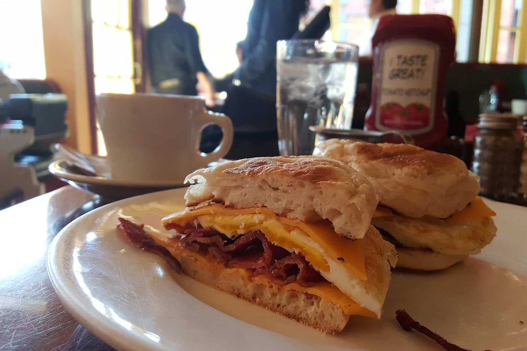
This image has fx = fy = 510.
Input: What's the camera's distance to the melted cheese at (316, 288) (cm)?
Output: The melted cheese at (316, 288) sits about 22.0 cm away.
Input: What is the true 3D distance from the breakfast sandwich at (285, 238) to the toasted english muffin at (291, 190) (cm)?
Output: The distance is about 2.3 cm.
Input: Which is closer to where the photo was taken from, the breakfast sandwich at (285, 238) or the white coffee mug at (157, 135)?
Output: I'd say the breakfast sandwich.
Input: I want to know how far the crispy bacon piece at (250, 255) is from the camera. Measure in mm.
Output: Looks like 249 mm.
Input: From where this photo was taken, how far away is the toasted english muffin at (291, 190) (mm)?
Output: Its depth is about 224 mm.
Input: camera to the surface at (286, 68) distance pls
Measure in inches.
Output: About 19.6 in.
